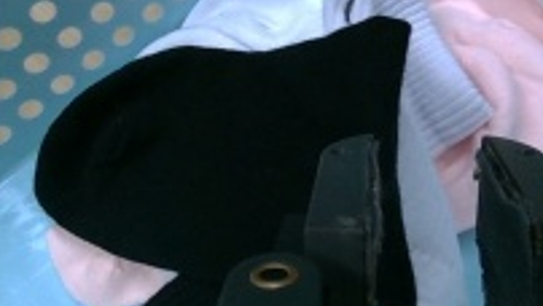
Q1. If you stretched a string from the white ribbed sock cuff at x=431, y=73 straight to the spot at x=17, y=41, how long would it be? Reply in plain English.
A1. My estimate is 14.5cm.

Q2. distance the black sock at x=197, y=140 and the pink sock at x=512, y=46
Reply in plain English.
A2. About 12.1cm apart.

Q3. If I'm looking through this camera, how far away is the pink sock at x=512, y=46? Reply in plain English.
A3. The depth is 20.5cm.

